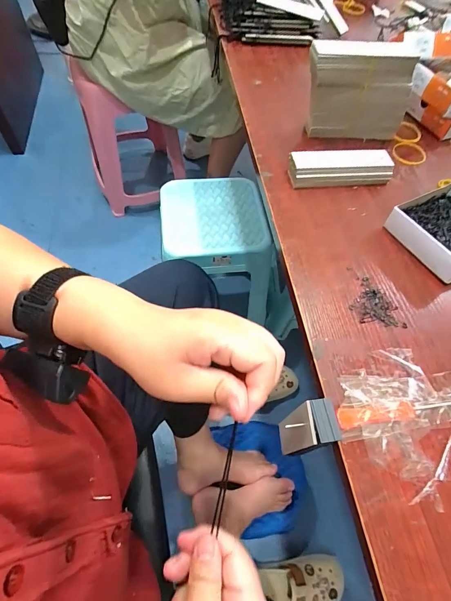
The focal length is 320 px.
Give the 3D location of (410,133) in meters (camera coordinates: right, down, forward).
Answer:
(0.280, -0.253, 0.487)

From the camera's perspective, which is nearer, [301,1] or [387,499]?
[387,499]

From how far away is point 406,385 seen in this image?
0.913 feet

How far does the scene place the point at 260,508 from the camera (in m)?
0.659

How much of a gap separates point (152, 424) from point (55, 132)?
1882mm

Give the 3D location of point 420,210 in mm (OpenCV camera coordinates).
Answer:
(225, -104, 372)

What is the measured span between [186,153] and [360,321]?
153.3 centimetres

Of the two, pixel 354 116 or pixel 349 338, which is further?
pixel 354 116

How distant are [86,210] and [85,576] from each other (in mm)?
1408

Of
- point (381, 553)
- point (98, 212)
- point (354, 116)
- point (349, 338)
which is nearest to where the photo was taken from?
point (381, 553)

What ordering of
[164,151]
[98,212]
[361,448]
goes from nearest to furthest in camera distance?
[361,448] → [98,212] → [164,151]

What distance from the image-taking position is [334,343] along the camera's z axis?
295 mm

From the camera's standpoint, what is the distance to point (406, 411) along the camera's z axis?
26.4cm

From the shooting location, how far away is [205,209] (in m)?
0.762

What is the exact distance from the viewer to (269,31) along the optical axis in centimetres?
60.3

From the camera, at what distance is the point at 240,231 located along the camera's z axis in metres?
0.738

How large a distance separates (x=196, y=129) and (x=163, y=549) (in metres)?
1.110

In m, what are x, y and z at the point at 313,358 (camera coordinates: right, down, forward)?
(0.078, 0.052, 0.287)

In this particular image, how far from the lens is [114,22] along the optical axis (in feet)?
2.603

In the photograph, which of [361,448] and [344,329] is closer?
[361,448]

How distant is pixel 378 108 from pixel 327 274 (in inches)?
10.42

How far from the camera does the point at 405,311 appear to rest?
32.0cm

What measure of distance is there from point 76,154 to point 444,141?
1650 millimetres
